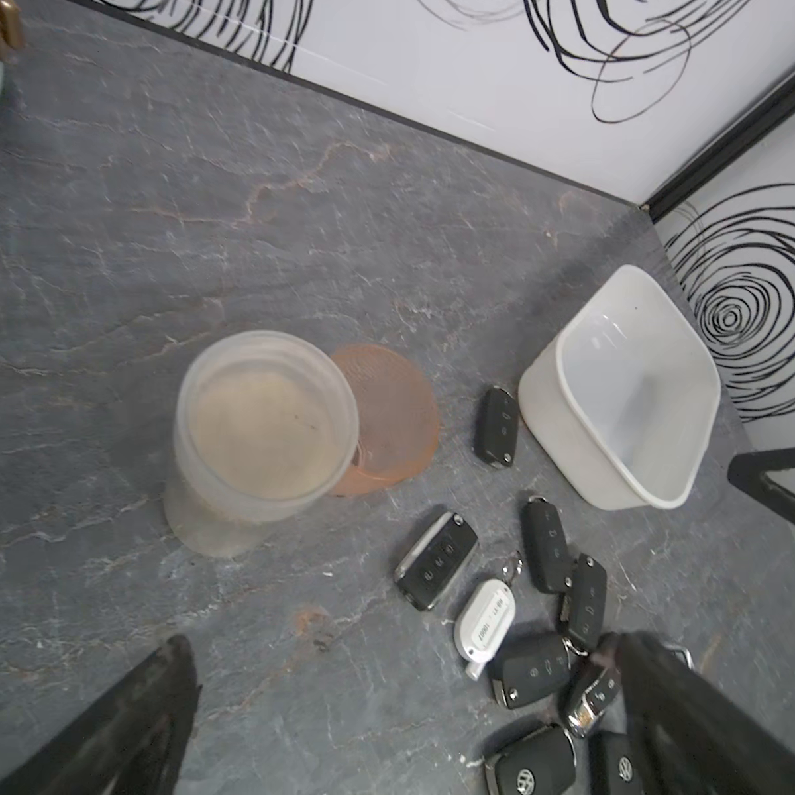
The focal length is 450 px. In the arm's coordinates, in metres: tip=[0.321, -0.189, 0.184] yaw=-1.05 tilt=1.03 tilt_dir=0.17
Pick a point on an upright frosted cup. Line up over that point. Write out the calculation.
Upright frosted cup: at (265, 425)
Where the gripper would land: (236, 646)
Error right in the image ≈ -0.024 m (as if seen from straight overhead; perspective puts the point's pixel right of the landing spot)
Error up in the image ≈ 0.067 m
Image right, in the arm's axes = (cos(yaw), sin(yaw)) = (cos(-1.05), sin(-1.05)) = (0.498, -0.867)
Image up, in the arm's axes = (-sin(yaw), cos(yaw)) = (0.867, 0.498)
Move = error right · image right + error up · image up = -0.024 · (0.498, -0.867) + 0.067 · (0.867, 0.498) = (0.046, 0.054) m
Target = tip + move = (0.321, -0.189) + (0.046, 0.054) = (0.367, -0.135) m
Distance to move = √(0.046² + 0.054²) = 0.071 m
Lined up before moving (within 0.02 m)? 0.071 ≥ 0.02, so no
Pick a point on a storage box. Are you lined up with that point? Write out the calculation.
Storage box: at (550, 399)
Where the gripper would land: (236, 646)
Error right in the image ≈ 0.207 m
Error up in the image ≈ 0.166 m
Image right, in the arm's axes = (cos(yaw), sin(yaw)) = (cos(-1.05), sin(-1.05)) = (0.498, -0.867)
Image up, in the arm's axes = (-sin(yaw), cos(yaw)) = (0.867, 0.498)
Move = error right · image right + error up · image up = 0.207 · (0.498, -0.867) + 0.166 · (0.867, 0.498) = (0.247, -0.097) m
Target = tip + move = (0.321, -0.189) + (0.247, -0.097) = (0.568, -0.286) m
Distance to move = √(0.247² + (-0.097)²) = 0.265 m
Lined up (within 0.02 m)? 0.265 ≥ 0.02, so no
